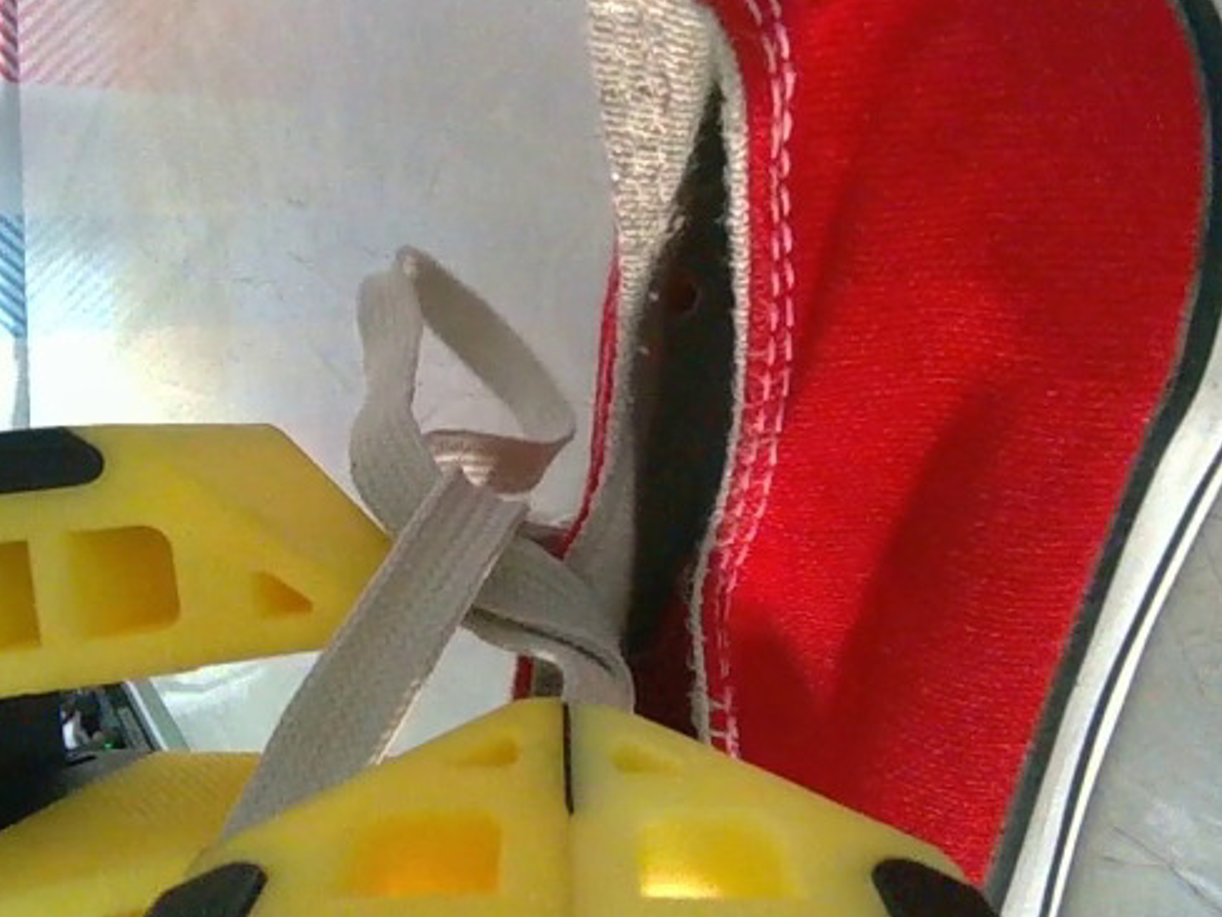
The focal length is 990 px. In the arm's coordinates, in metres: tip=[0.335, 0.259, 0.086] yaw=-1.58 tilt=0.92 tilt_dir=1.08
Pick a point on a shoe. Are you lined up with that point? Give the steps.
Shoe: pixel (972, 144)
Going straight down, the gripper lands at: (751, 683)
Error right in the image ≈ 0.026 m
Error up in the image ≈ 0.055 m
Image right, in the arm's axes = (cos(yaw), sin(yaw)) = (cos(-1.58), sin(-1.58)) = (-0.009, -1.000)
Image up, in the arm's axes = (-sin(yaw), cos(yaw)) = (1.000, -0.009)
Move = error right × image right + error up × image up = 0.026 × (-0.009, -1.000) + 0.055 × (1.000, -0.009) = (0.055, -0.026) m
New position = tip + move = (0.335, 0.259) + (0.055, -0.026) = (0.390, 0.233) m
Length of the move = √(0.055² + (-0.026)²) = 0.061 m
Lined up (within 0.02 m)? 0.061 ≥ 0.02, so no
